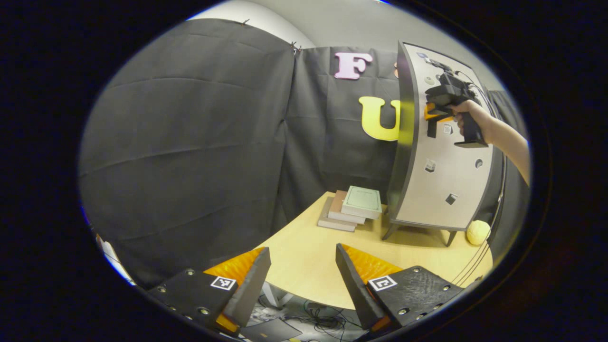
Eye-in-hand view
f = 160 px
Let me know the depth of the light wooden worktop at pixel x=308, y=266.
0.409 m from the camera.

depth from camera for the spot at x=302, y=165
Roughly 1.073 m.

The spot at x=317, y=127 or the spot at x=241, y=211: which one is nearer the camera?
The spot at x=241, y=211, it seems.

